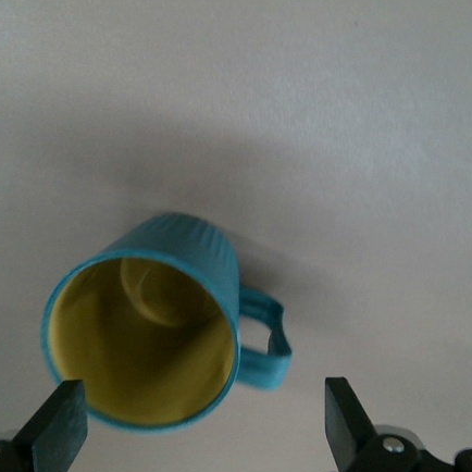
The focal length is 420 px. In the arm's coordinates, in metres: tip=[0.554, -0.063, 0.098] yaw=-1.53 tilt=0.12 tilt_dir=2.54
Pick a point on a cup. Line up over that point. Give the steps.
Cup: pixel (141, 319)
Spot straight below the gripper: (226, 294)
Gap right in the image ≈ -0.053 m
Gap up in the image ≈ -0.014 m
Image right, in the arm's axes = (cos(yaw), sin(yaw)) = (cos(-1.53), sin(-1.53)) = (0.041, -0.999)
Image up, in the arm's axes = (-sin(yaw), cos(yaw)) = (0.999, 0.041)
Move = gap right · image right + gap up · image up = -0.053 · (0.041, -0.999) + (-0.014) · (0.999, 0.041) = (-0.016, 0.052) m
Goal = tip + move = (0.554, -0.063) + (-0.016, 0.052) = (0.538, -0.011) m
Distance to move = √((-0.016)² + 0.052²) = 0.054 m
Lined up already (within 0.02 m)? 0.054 ≥ 0.02, so no
